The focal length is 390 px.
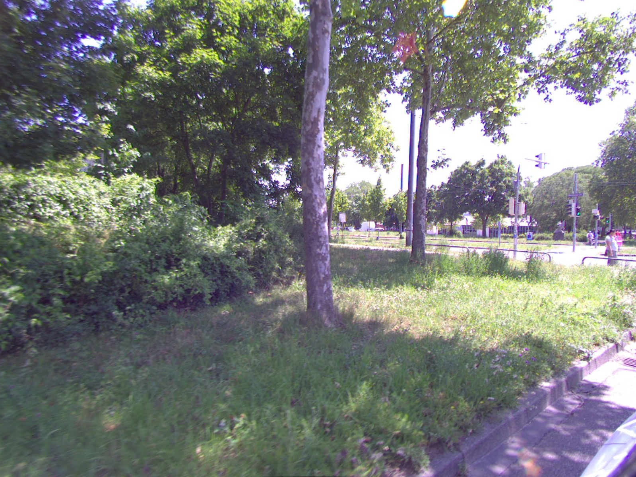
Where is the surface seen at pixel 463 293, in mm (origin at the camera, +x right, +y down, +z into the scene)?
(2720, 993, 7425)

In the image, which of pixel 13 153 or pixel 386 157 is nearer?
pixel 13 153

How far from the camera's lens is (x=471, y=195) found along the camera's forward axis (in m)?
58.1

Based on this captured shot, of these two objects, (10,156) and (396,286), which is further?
(396,286)

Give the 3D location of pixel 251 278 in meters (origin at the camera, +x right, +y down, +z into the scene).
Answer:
(-1.22, 0.70, 7.22)

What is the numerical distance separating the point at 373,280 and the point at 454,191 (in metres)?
56.1

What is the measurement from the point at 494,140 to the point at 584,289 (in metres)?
8.60

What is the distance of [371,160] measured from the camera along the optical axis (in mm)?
30678

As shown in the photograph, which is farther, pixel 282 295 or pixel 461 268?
pixel 461 268

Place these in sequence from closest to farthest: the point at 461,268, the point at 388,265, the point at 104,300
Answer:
1. the point at 104,300
2. the point at 461,268
3. the point at 388,265

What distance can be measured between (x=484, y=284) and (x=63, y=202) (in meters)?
9.67

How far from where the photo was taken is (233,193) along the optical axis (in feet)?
59.7

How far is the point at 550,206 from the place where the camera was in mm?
74701

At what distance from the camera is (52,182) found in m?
8.81

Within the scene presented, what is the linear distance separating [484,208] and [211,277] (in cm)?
5713

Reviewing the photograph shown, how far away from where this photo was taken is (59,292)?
4470 mm

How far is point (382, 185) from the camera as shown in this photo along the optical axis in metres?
40.8

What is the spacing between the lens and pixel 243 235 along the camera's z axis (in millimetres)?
8690

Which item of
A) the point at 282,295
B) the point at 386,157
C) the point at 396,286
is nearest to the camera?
the point at 282,295

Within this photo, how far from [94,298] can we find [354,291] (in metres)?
4.82

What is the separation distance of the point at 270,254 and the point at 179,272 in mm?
2513

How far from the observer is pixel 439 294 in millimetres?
7050

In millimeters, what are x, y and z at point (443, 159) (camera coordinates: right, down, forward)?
(4120, -2503, 13030)
